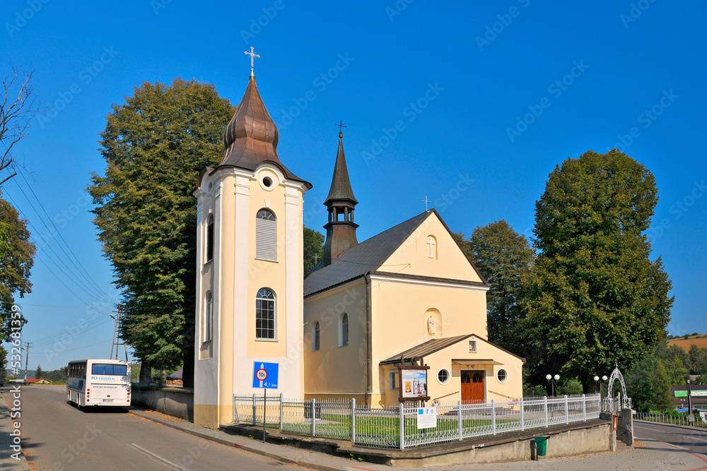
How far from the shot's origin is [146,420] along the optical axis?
2416cm

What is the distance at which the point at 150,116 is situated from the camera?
1178 inches

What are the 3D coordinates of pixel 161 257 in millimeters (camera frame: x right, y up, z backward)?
(-9533, -1088, -27438)

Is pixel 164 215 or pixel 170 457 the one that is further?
pixel 164 215

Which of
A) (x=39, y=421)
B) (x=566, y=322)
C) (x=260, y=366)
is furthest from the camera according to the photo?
(x=566, y=322)

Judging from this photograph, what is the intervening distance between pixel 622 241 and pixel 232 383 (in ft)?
74.9

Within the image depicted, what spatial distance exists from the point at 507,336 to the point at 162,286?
24.8 m

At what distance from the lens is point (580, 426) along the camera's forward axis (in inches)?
770

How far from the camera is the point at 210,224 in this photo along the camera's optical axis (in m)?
25.0

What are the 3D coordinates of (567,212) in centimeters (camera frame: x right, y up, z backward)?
(1276, 139, -3297)

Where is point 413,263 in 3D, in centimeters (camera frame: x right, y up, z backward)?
(303, -144, -2806)

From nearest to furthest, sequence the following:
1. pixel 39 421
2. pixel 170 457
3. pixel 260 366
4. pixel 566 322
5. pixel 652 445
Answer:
pixel 170 457 → pixel 260 366 → pixel 39 421 → pixel 652 445 → pixel 566 322

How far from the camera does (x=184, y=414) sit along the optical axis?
24.9 metres

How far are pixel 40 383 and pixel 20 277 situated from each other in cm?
4996

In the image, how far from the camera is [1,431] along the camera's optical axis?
1723cm

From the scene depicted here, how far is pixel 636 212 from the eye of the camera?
32.8 m

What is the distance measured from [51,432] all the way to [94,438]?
2345 mm

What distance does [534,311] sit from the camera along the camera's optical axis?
3259cm

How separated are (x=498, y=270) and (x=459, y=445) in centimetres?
2909

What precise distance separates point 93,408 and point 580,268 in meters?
27.6

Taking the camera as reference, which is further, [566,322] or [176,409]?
[566,322]

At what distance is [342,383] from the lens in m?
28.0
